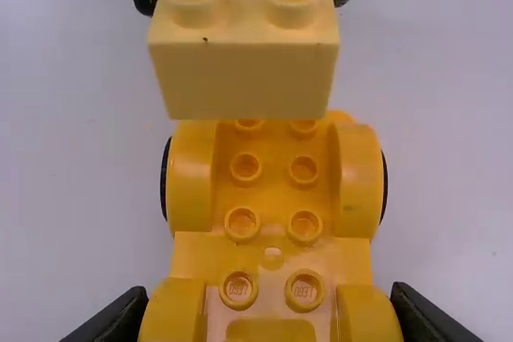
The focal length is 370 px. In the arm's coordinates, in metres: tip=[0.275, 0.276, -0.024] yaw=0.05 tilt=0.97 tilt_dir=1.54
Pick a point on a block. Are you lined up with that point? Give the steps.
Block: pixel (242, 77)
Going straight down, the gripper lands at: (270, 306)
Offset right in the picture ~ -0.010 m
Offset up in the picture ~ 0.032 m
Picture right, in the arm's axes = (cos(yaw), sin(yaw)) = (cos(0.05), sin(0.05)) = (0.999, 0.050)
Picture up, in the arm's axes = (-sin(yaw), cos(yaw)) = (-0.050, 0.999)
Move = offset right * picture right + offset up * picture up = -0.010 * (0.999, 0.050) + 0.032 * (-0.050, 0.999) = (-0.012, 0.031) m
Goal = tip + move = (0.275, 0.276) + (-0.012, 0.031) = (0.263, 0.307) m
Distance to move = sqrt((-0.012)**2 + 0.031**2) = 0.033 m
Lined up (within 0.02 m)? 0.033 >= 0.02, so no
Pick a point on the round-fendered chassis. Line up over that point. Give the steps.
Round-fendered chassis: pixel (189, 259)
Going straight down, the gripper lands at: (270, 306)
Offset right in the picture ~ -0.021 m
Offset up in the picture ~ 0.009 m
Picture right, in the arm's axes = (cos(yaw), sin(yaw)) = (cos(0.05), sin(0.05)) = (0.999, 0.050)
Picture up, in the arm's axes = (-sin(yaw), cos(yaw)) = (-0.050, 0.999)
Move = offset right * picture right + offset up * picture up = -0.021 * (0.999, 0.050) + 0.009 * (-0.050, 0.999) = (-0.021, 0.008) m
Goal = tip + move = (0.275, 0.276) + (-0.021, 0.008) = (0.254, 0.284) m
Distance to move = sqrt((-0.021)**2 + 0.008**2) = 0.022 m
Lined up already (within 0.02 m)? 0.022 >= 0.02, so no
